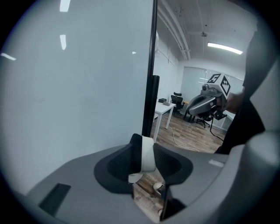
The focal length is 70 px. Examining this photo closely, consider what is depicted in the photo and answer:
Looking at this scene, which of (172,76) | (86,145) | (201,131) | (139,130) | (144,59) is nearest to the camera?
(86,145)

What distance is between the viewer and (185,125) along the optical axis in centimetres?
207.3

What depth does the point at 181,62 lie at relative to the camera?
2.469 m

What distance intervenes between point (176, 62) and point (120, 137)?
137.57 inches

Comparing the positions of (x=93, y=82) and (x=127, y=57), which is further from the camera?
(x=127, y=57)

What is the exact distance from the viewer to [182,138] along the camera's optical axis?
4.985ft

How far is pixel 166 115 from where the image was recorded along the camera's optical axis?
2.657 metres

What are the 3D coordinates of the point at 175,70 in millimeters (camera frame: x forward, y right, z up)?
(2368, 1479, 1768)

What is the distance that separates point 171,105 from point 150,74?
155.2 centimetres

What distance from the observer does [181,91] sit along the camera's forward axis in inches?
111.30

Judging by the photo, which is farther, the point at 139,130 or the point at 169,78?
the point at 169,78

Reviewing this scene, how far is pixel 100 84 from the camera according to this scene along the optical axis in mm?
80

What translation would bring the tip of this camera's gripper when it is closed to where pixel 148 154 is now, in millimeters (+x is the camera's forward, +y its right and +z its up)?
(-18, 4, -13)

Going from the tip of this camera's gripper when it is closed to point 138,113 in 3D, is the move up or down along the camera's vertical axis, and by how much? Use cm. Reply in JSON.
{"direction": "up", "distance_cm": 4.9}

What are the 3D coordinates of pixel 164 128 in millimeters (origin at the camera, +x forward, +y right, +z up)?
(1860, 715, -518)

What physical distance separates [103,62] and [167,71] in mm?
2473

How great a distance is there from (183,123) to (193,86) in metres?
1.792

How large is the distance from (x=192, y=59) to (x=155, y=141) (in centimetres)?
378.9

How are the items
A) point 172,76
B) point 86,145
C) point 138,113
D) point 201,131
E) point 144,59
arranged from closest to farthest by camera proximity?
point 86,145 < point 144,59 < point 138,113 < point 201,131 < point 172,76

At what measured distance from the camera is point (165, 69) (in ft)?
6.043

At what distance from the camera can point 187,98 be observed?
268.6cm

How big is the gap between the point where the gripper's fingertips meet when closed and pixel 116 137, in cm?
6.5

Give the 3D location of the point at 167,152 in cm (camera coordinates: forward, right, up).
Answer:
(6.8, 3.2, -4.8)

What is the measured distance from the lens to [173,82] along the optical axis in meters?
2.545

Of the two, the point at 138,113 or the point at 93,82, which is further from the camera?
the point at 138,113

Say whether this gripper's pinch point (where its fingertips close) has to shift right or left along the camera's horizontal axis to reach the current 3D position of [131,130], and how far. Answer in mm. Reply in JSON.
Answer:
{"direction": "left", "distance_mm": 31}

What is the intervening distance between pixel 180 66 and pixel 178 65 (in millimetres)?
95
